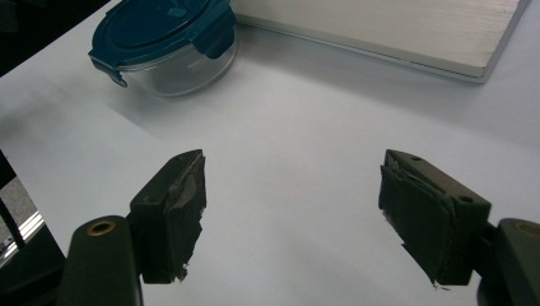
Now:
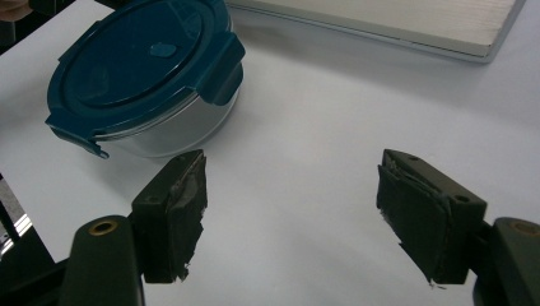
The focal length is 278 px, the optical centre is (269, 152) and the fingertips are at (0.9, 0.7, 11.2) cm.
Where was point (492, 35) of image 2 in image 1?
[486, 57]
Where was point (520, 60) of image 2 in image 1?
[513, 81]
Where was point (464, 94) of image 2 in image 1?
[460, 113]
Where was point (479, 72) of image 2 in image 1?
[474, 91]
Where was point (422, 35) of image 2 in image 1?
[420, 55]
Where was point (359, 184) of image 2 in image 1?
[358, 188]
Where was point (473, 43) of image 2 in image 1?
[468, 65]
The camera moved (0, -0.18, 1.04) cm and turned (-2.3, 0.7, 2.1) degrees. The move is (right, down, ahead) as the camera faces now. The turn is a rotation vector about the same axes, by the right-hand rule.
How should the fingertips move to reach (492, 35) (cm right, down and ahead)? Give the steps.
Same point in image 1: (486, 57)
Lens distortion: small
Corrected for the turn = (486, 57) rotated by (2.3, -0.7, -2.1) degrees = (480, 37)
Disparity in x = 480 − 492 = -12 px
Pixels from centre = 480 − 269 = 211 px
Depth = (focal length × move right − pixels from centre × move ahead) ÷ disparity = (278 × 0 − 211 × 1.04) ÷ (-12) = (0 − 219.44) ÷ (-12) = -219.44 ÷ (-12) = 18.3 cm
Right of the camera ≈ 14.8 cm
Down from the camera ≈ -7.8 cm
Offset = (right, down, depth) − fingertips = (14.8, -7.8, 18.3) − (0.9, 0.7, 11.2) = (13.9, -8.5, 7.1) cm
If I closed now, would that point be between the fingertips? no
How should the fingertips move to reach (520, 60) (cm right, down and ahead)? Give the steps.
Same point in image 1: (513, 81)
Lens distortion: small, but the parallax is too slight for a reliable depth
Depth ≈ 19.1 cm
Right of the camera ≈ 17.4 cm
Down from the camera ≈ -6.4 cm
Offset = (right, down, depth) − fingertips = (17.4, -6.4, 19.1) − (0.9, 0.7, 11.2) = (16.5, -7.1, 7.9) cm
If I closed now, would that point be between the fingertips? no
